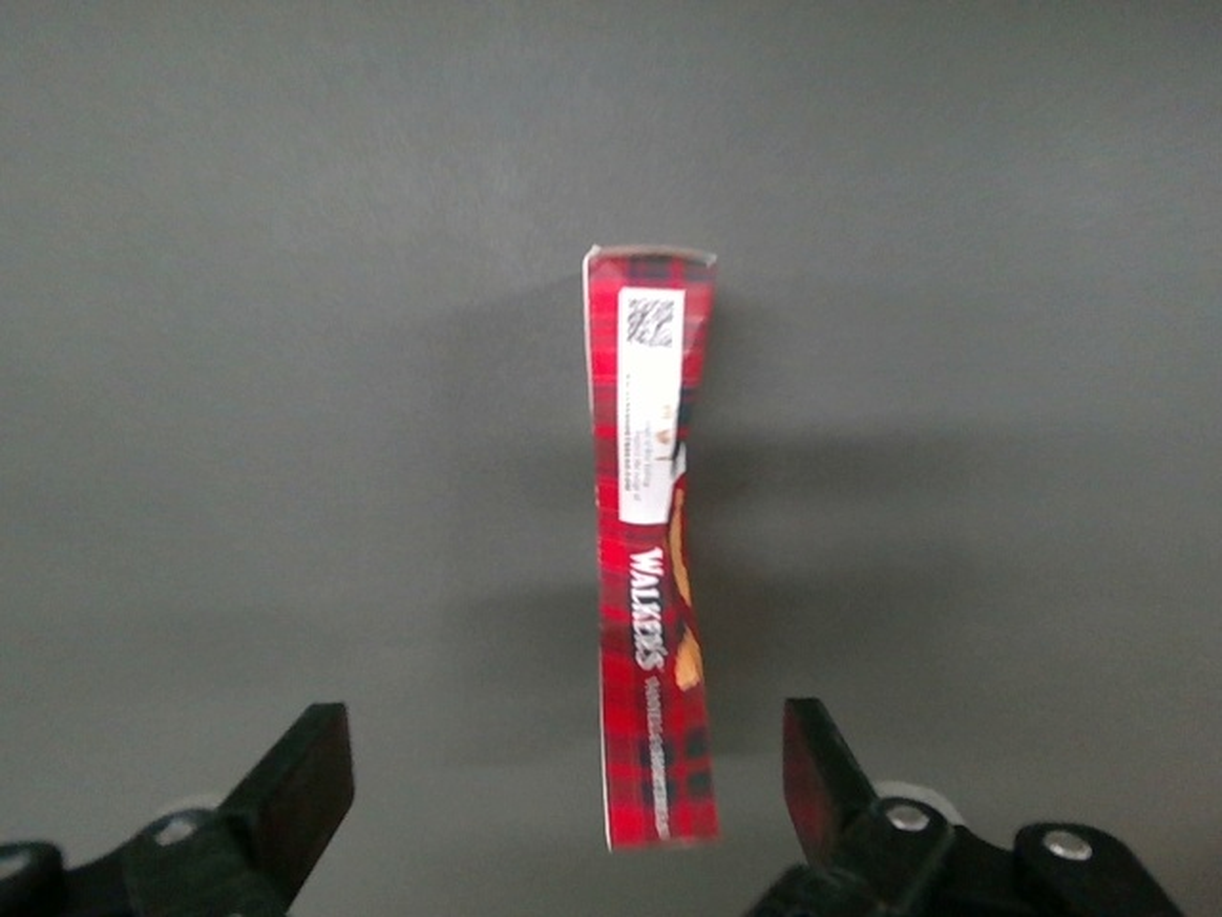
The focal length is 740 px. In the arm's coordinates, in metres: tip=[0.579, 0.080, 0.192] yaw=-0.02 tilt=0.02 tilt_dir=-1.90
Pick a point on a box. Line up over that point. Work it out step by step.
Box: pixel (653, 575)
Spot straight below the gripper: (590, 507)
Error right in the image ~ 0.024 m
Error up in the image ~ -0.001 m
Image right, in the arm's axes = (cos(yaw), sin(yaw)) = (cos(-0.02), sin(-0.02)) = (1.000, -0.020)
Image up, in the arm's axes = (-sin(yaw), cos(yaw)) = (0.020, 1.000)
Move = error right * image right + error up * image up = 0.024 * (1.000, -0.020) + (-0.001) * (0.020, 1.000) = (0.024, -0.001) m
Goal = tip + move = (0.579, 0.080) + (0.024, -0.001) = (0.603, 0.079) m
Length of the move = sqrt(0.024**2 + (-0.001)**2) = 0.024 m
Lined up already (within 0.02 m)? 0.024 >= 0.02, so no
